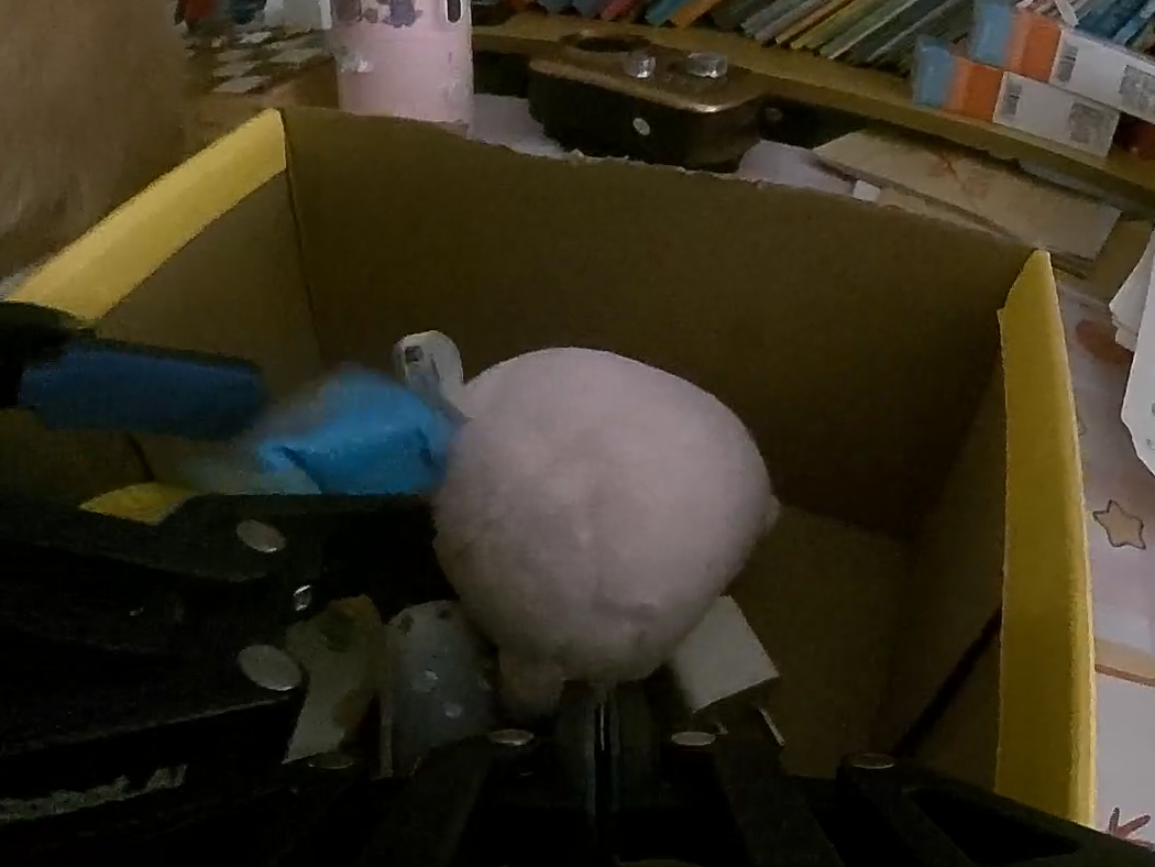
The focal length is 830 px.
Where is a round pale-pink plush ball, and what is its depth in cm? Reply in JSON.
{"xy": [602, 512], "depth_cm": 16.5}
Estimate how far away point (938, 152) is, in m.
0.483
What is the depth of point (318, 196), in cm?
25.2
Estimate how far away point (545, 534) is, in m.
0.165
